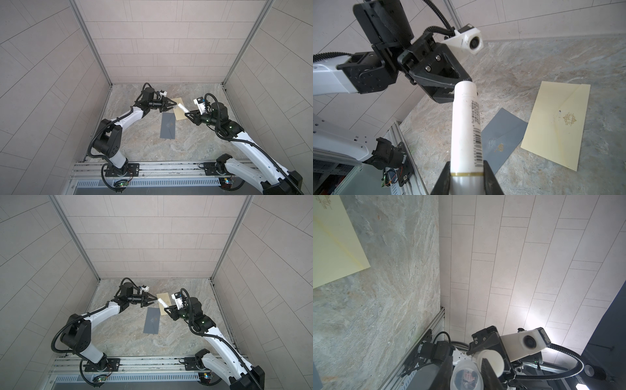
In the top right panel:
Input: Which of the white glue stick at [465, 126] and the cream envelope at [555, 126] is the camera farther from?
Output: cream envelope
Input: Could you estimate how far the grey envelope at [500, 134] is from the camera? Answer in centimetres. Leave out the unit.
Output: 34.4
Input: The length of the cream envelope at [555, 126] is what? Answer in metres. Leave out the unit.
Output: 0.220
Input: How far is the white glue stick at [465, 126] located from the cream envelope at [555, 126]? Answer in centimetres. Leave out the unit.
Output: 31.3
